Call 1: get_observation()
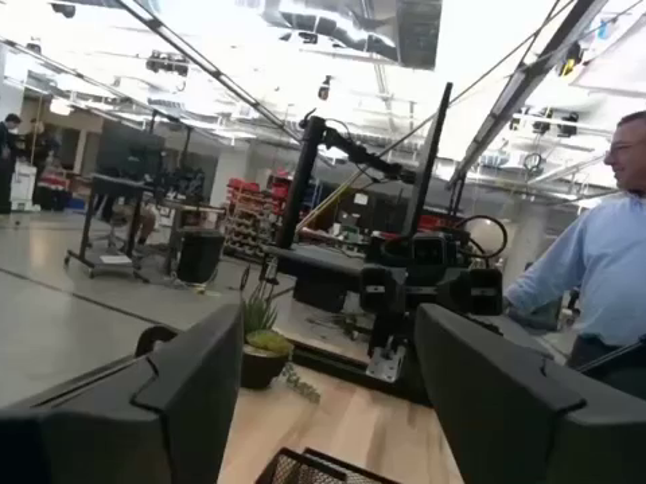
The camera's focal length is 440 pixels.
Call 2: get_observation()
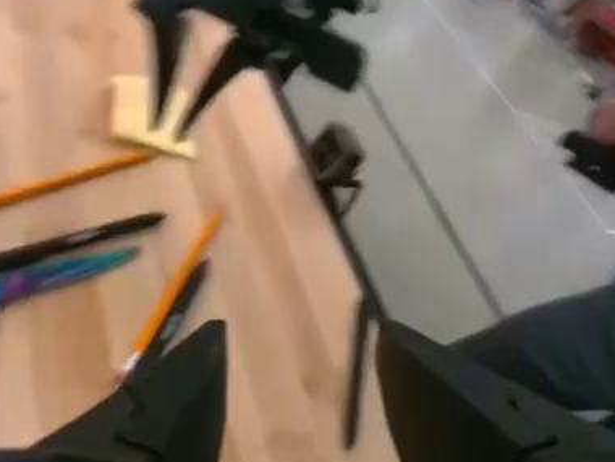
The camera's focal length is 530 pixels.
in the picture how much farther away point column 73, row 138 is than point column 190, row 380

0.26m

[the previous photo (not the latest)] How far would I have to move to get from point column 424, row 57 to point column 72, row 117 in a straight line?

3.72m

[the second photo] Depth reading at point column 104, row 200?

0.33m

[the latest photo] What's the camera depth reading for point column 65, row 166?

0.32m

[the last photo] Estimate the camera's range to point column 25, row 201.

0.29m

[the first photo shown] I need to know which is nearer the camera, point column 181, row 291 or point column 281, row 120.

point column 181, row 291

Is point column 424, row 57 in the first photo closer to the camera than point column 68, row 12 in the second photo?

no

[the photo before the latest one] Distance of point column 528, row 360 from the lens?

0.08m

